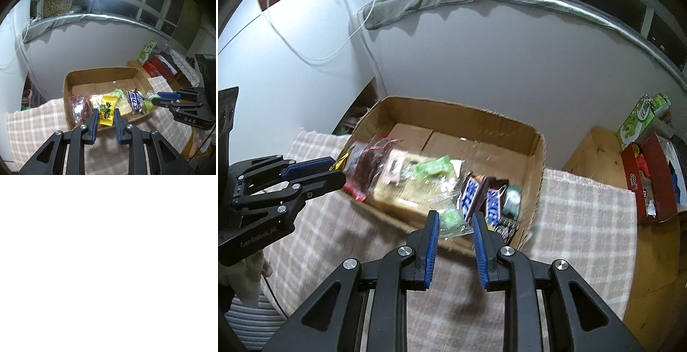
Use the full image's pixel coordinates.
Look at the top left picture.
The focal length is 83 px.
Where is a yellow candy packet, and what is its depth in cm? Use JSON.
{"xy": [106, 112], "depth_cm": 12.1}
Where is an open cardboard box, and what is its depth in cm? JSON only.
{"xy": [81, 76], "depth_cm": 25.1}
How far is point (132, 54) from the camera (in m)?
0.801
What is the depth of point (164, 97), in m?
0.156
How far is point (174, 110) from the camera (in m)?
0.093
